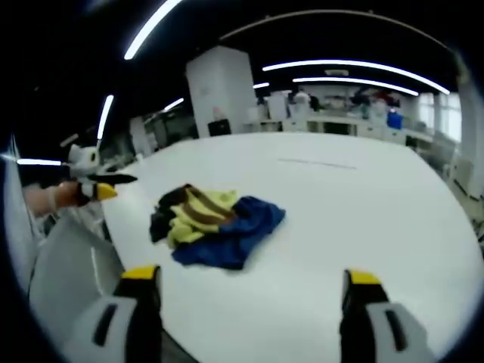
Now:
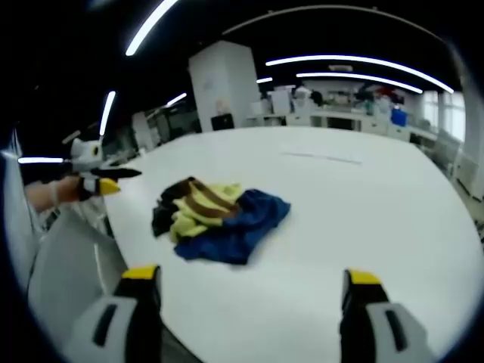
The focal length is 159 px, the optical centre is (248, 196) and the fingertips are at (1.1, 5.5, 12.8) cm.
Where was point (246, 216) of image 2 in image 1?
[242, 223]
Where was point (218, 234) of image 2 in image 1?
[214, 240]
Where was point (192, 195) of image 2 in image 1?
[189, 202]
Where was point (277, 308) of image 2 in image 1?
[273, 311]
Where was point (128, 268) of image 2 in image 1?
[127, 271]
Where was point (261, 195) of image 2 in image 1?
[256, 202]
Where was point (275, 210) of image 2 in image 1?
[270, 217]
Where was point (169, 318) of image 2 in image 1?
[167, 321]
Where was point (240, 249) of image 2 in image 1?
[236, 255]
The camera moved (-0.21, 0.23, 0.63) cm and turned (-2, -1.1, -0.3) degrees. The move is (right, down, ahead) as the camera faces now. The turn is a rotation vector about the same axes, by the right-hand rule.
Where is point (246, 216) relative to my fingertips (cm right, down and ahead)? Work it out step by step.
Match in image 1: (242, 223)
Lens distortion: small
Without the rotation = (242, 223) rotated by (2, 1.1, 0.3) degrees = (245, 217)
Parallax in x = 245 - 246 = -1 px, too small to triangulate
Estimated depth ~ 24.3 cm
Right of the camera = (x - centre x) * depth / focal length = (246 - 248) * 24.3 / 159 = -0.3 cm
Down from the camera = (y - centre y) * depth / focal length = (216 - 196) * 24.3 / 159 = 3.1 cm
From the fingertips = (right, down, depth) - fingertips = (-0.3, 3.1, 24.3) - (1.1, 5.5, 12.8) = (-1.4, -2.4, 11.5) cm
Would the fingertips close on that exact spot? no
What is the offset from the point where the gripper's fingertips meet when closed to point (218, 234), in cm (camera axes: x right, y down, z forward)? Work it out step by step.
Match in image 1: (214, 240)
Lens distortion: small
Without the rotation = (214, 240) rotated by (2, 1.1, 0.3) degrees = (217, 234)
Parallax in x = 217 - 218 = -1 px, too small to triangulate
Estimated depth ~ 24.8 cm
Right of the camera ~ -4.9 cm
Down from the camera ~ 6.1 cm
From the fingertips = (right, down, depth) - fingertips = (-4.9, 6.1, 24.8) - (1.1, 5.5, 12.8) = (-6.0, 0.6, 12.0) cm
Would the fingertips close on that exact spot? no
